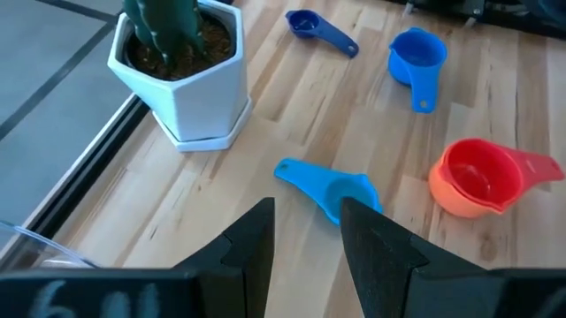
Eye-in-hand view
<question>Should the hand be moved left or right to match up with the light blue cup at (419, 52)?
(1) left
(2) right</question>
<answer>2</answer>
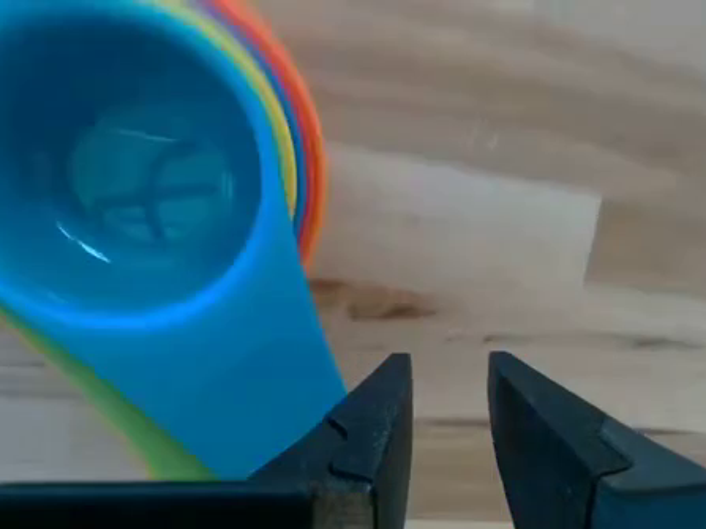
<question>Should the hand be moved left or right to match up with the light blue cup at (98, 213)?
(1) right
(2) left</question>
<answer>2</answer>
